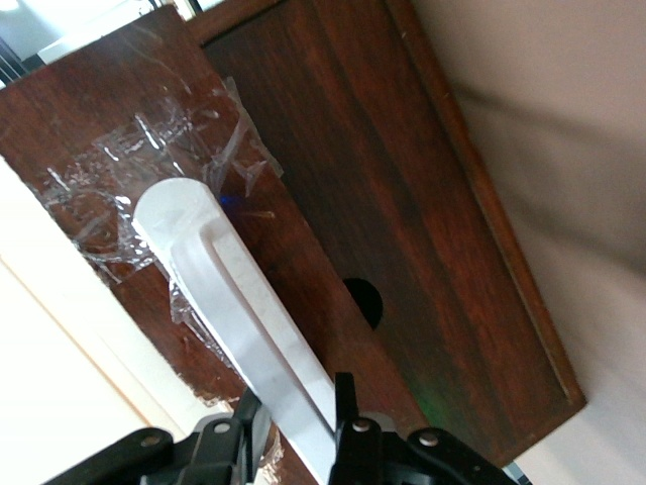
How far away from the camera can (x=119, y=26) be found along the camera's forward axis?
5.18 inches

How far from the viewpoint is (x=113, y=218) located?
14.8 centimetres

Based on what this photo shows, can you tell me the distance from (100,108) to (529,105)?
0.17 meters

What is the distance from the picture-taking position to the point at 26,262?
0.20 meters

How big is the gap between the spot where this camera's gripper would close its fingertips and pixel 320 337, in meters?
0.02

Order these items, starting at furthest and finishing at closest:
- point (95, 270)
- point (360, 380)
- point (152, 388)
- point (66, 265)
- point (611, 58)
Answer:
point (152, 388), point (66, 265), point (360, 380), point (95, 270), point (611, 58)

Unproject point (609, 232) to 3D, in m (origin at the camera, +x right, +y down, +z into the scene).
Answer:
(0.126, -0.007, 0.173)

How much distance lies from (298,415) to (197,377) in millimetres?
53

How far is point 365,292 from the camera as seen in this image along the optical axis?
242mm

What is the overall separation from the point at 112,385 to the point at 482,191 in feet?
0.83

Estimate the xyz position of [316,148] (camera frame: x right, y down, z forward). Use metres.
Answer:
(-0.005, -0.056, 0.220)

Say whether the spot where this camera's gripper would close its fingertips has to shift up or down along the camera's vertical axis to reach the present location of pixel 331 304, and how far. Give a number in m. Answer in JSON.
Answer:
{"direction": "up", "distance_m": 0.027}

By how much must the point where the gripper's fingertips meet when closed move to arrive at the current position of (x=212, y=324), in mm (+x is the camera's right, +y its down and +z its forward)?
(-26, -27, -33)

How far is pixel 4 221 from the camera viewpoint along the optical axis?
198mm

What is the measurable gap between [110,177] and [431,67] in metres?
0.17

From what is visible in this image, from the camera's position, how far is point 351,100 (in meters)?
0.22

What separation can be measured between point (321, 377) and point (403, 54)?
176 millimetres

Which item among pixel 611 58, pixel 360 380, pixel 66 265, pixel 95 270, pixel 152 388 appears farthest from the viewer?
pixel 152 388

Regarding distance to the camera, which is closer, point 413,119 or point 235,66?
point 235,66

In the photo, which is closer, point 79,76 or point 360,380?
point 79,76

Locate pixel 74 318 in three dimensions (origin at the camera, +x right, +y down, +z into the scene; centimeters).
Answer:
(-14.0, 3.9, 21.6)

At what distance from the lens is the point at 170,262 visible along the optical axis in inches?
5.14

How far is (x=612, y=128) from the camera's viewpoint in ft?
0.46

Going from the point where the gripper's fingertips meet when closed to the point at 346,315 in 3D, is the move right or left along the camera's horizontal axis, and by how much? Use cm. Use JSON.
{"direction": "right", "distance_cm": 2.2}

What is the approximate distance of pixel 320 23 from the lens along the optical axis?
0.675 ft

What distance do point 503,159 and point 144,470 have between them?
0.21 metres

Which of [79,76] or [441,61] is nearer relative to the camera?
[79,76]
